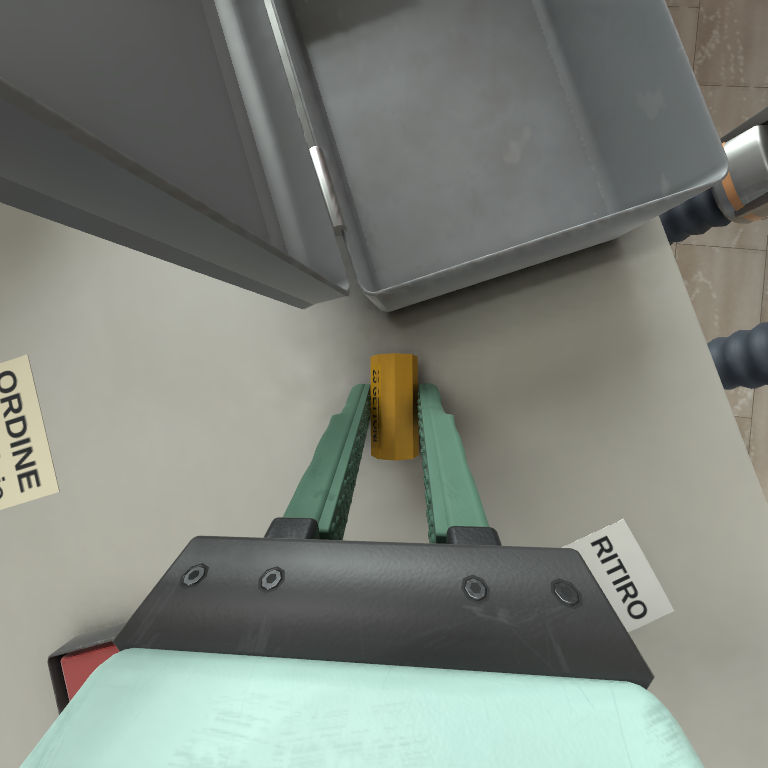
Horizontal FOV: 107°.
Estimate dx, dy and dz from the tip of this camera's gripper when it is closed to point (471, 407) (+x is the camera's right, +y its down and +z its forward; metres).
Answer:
(0.048, 0.007, 0.008)

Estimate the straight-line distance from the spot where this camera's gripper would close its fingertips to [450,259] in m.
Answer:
0.093

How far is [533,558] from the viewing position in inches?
2.12

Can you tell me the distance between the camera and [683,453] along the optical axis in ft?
0.546

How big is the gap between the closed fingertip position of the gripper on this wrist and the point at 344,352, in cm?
4.5

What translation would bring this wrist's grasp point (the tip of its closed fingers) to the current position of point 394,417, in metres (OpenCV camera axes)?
(-0.001, 0.010, -0.021)

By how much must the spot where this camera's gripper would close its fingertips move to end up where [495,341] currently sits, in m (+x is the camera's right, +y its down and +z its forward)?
(0.063, -0.034, 0.009)

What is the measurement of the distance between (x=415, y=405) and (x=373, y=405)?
0.023m

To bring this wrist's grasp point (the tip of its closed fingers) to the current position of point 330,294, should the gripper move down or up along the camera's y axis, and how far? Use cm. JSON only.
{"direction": "up", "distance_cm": 4.4}

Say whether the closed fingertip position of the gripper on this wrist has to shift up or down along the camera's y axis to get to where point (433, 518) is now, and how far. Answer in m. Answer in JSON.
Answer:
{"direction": "down", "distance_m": 0.030}

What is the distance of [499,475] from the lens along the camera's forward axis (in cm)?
17.3

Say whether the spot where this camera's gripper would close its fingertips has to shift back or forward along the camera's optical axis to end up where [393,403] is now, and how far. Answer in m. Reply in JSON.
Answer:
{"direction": "back", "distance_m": 0.020}

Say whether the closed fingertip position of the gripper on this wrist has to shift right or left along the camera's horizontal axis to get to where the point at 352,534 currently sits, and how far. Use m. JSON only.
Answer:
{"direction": "left", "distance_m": 0.026}

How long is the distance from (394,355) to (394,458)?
54 mm

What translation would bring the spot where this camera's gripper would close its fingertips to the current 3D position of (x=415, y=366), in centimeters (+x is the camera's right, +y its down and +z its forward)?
(1.1, -1.7, -1.1)

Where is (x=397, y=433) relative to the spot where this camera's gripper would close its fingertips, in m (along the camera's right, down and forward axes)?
(0.001, 0.018, -0.021)

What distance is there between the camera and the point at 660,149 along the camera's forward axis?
0.141m

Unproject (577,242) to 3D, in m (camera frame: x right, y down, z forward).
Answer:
(0.102, -0.075, 0.149)

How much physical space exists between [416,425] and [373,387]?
0.032 metres

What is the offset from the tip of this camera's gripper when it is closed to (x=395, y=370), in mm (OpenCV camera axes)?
(0, -15, -20)
